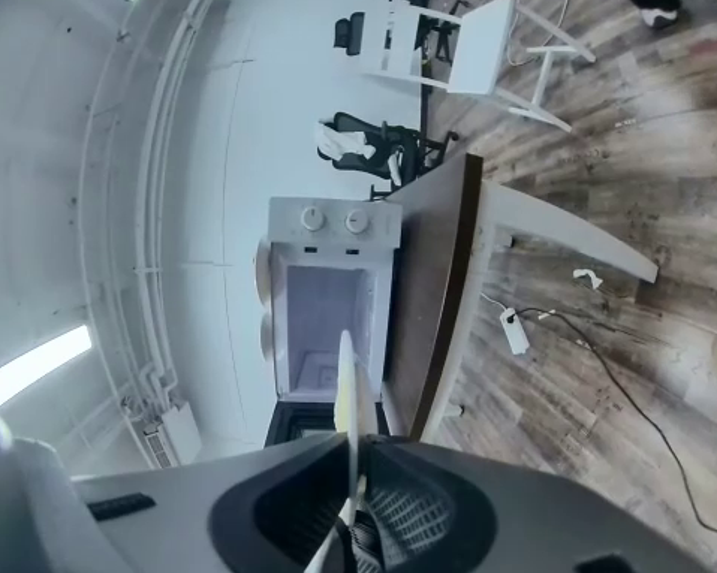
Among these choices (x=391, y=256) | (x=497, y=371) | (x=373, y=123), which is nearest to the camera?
(x=391, y=256)

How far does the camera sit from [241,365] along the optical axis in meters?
2.460

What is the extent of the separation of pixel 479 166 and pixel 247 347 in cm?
276.9

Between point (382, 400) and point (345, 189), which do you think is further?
point (345, 189)

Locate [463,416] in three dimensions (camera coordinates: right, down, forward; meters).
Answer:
(0.697, 0.838, 1.253)

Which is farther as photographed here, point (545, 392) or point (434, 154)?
point (434, 154)

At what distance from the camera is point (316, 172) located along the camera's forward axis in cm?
221.1

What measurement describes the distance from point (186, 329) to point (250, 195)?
175.2 centimetres

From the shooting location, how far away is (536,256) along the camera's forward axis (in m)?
0.875

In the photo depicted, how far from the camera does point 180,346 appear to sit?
2.336 metres

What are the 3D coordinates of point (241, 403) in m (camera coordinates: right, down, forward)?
(-1.556, 1.505, 2.533)

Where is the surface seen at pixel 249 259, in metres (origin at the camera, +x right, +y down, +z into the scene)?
(-1.160, -0.308, 2.291)

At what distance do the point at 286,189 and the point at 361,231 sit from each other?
2171 mm

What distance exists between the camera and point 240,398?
252.2cm

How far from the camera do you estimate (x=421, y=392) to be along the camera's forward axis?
0.979 feet

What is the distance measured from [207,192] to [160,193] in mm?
484

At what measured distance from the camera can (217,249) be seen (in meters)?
2.236

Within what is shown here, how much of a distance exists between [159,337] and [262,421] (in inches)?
67.06

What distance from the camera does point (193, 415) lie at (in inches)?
97.98

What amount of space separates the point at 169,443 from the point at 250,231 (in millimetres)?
2689

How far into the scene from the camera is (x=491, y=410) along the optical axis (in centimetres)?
101.6

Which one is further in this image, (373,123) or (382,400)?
(373,123)

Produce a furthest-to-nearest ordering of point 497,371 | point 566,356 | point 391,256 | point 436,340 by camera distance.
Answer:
point 497,371 → point 566,356 → point 391,256 → point 436,340
